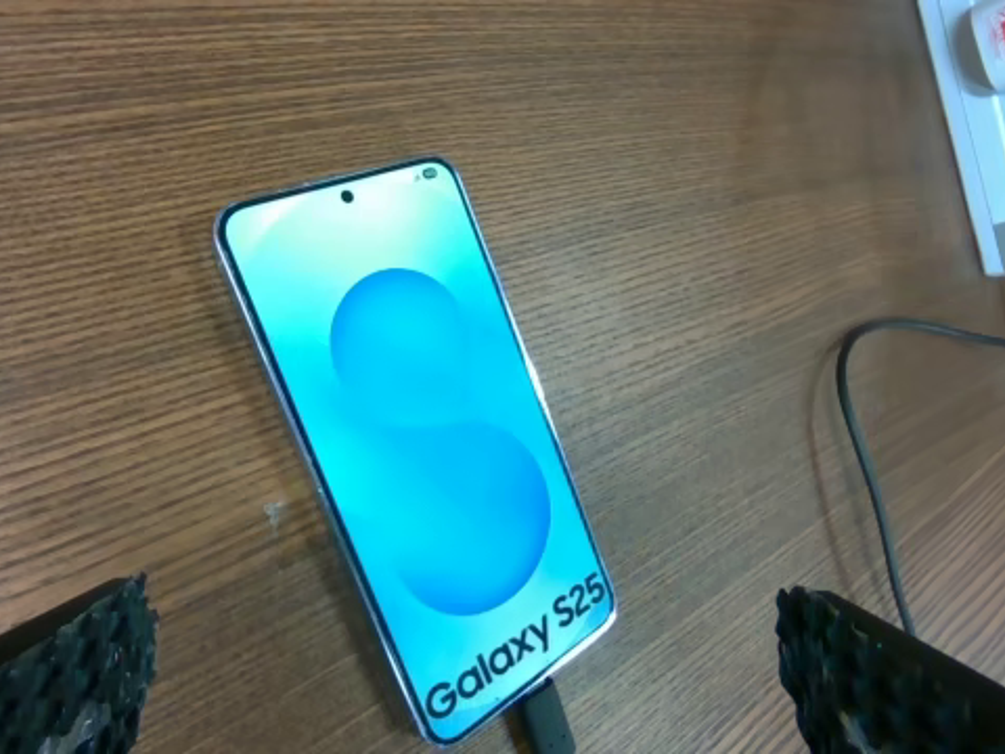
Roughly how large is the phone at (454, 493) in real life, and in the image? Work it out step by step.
Real size ≈ 14.5 cm
Edges: (324, 182), (535, 684)
Apparent size = √((535 - 324)² + (684 - 182)²) = 545 px
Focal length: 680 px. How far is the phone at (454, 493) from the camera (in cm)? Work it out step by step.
Depth = focal length × real size / apparent size = 680 × 14.5 / 545 = 18.1 cm
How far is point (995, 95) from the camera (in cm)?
36.7
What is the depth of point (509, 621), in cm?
18.5
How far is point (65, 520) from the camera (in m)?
0.141
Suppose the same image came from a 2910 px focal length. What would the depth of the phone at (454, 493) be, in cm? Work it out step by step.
Depth = focal length × real size / apparent size = 2910 × 14.5 / 545 = 77.4 cm
